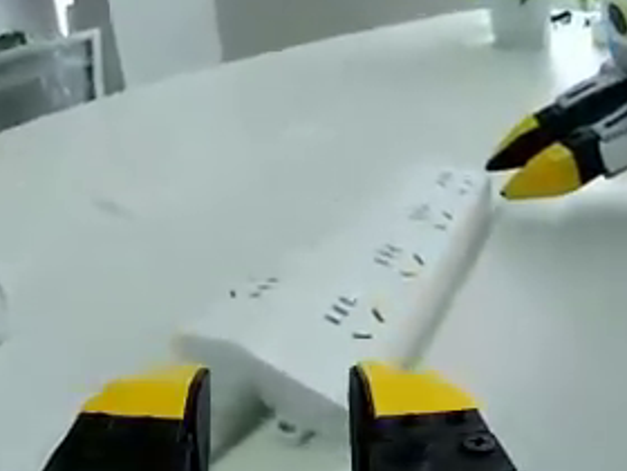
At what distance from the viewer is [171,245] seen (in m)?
0.31

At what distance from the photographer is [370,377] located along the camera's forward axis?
0.11 m

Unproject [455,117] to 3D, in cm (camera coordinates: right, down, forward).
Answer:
(15.5, -12.2, 48.5)

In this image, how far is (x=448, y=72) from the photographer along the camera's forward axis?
2.232ft

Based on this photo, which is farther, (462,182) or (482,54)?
(482,54)

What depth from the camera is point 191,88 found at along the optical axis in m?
0.79

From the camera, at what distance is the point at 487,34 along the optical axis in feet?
3.23

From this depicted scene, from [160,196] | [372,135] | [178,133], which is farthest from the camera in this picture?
[178,133]

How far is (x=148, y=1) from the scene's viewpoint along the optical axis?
102.85 inches

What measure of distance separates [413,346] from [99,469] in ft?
0.49

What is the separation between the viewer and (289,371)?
165 millimetres

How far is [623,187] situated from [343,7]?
2789mm

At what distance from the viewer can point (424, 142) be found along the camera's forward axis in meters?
0.43

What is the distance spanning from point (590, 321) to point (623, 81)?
172mm

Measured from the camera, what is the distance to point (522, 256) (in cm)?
25.9

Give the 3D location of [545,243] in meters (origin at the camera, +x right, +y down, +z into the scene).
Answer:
(0.141, 0.010, 0.265)

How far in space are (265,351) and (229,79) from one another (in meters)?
0.75

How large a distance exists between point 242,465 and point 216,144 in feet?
1.27

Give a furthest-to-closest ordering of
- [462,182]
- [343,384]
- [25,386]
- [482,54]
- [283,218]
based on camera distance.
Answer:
[482,54]
[283,218]
[462,182]
[25,386]
[343,384]

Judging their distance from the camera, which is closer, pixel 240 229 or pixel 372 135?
pixel 240 229

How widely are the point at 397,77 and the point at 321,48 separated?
0.42m

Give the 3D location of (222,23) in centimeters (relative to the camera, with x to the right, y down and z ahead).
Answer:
(-71.7, -168.1, 347.4)

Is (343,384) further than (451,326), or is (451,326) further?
(451,326)
